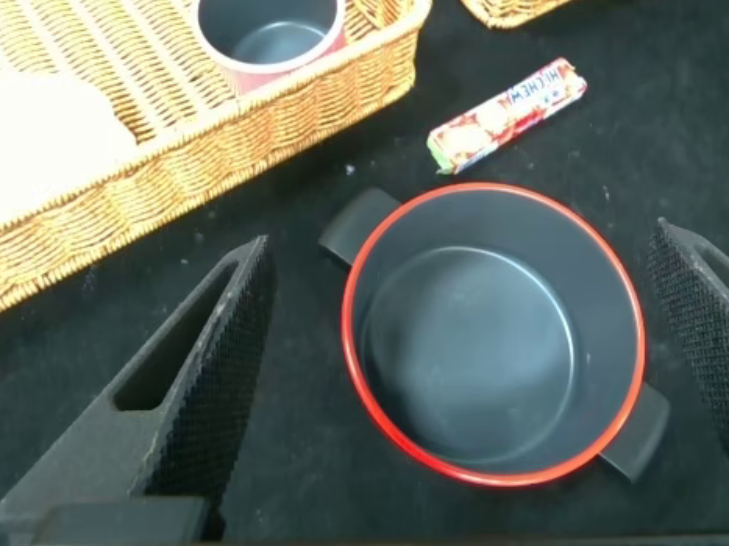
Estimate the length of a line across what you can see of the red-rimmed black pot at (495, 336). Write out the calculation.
Physical size ≈ 14.6 cm
Opposite edges: (484, 182), (506, 486)
Size in pixels = √((506 - 484)² + (486 - 182)²) = 305 px
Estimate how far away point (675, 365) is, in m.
0.310
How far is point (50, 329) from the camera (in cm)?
27.4
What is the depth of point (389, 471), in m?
0.269
